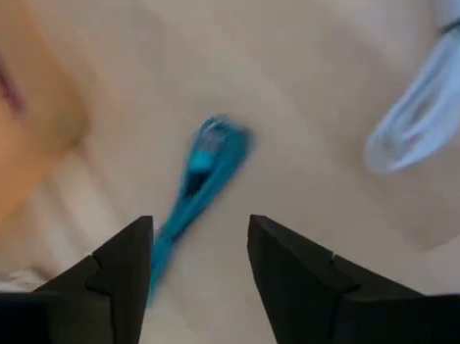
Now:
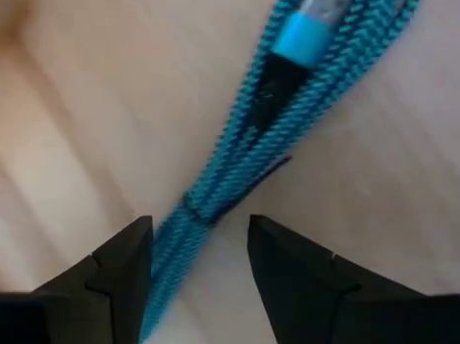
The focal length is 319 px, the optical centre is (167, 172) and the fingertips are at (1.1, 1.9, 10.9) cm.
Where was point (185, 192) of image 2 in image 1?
[162, 225]
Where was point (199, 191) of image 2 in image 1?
[168, 224]
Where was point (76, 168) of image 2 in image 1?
[109, 213]
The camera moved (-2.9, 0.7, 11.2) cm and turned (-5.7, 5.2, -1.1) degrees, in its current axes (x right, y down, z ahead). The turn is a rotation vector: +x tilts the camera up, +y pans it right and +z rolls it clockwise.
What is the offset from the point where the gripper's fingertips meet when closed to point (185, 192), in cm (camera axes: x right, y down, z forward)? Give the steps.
Same point in image 1: (162, 225)
Lens distortion: small
With the camera's turn undone = (162, 225) rotated by (5.7, -5.2, 1.1) degrees = (132, 193)
Shift in x = 132 - 185 = -53 px
Pixels from centre = 132 - 167 = -35 px
Depth = (focal length * move right - pixels from centre * move ahead) / shift = (319 * (-2.9) - (-35) * 11.2) / (-53) = (-925.1 - (-392)) / (-53) = -533.1 / (-53) = 10.1 cm
Right of the camera = (x - centre x) * depth / focal length = (185 - 167) * 10.1 / 319 = 0.6 cm
Down from the camera = (y - centre y) * depth / focal length = (192 - 172) * 10.1 / 319 = 0.6 cm
From the fingertips = (right, down, depth) - fingertips = (0.6, 0.6, 10.1) - (1.1, 1.9, 10.9) = (-0.5, -1.3, -0.8) cm
If I closed now, would that point be between the fingertips? maybe
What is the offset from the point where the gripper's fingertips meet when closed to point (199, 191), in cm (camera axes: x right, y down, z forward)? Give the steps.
Same point in image 1: (168, 224)
Lens distortion: small
With the camera's turn undone = (168, 224) rotated by (5.7, -5.2, 1.1) degrees = (138, 192)
Shift in x = 138 - 199 = -61 px
Pixels from centre = 138 - 167 = -29 px
Depth = (focal length * move right - pixels from centre * move ahead) / shift = (319 * (-2.9) - (-29) * 11.2) / (-61) = (-925.1 - (-324.8)) / (-61) = -600.3 / (-61) = 9.8 cm
Right of the camera = (x - centre x) * depth / focal length = (199 - 167) * 9.8 / 319 = 1.0 cm
Down from the camera = (y - centre y) * depth / focal length = (191 - 172) * 9.8 / 319 = 0.6 cm
From the fingertips = (right, down, depth) - fingertips = (1.0, 0.6, 9.8) - (1.1, 1.9, 10.9) = (-0.1, -1.3, -1.1) cm
If I closed now, would that point be between the fingertips? maybe
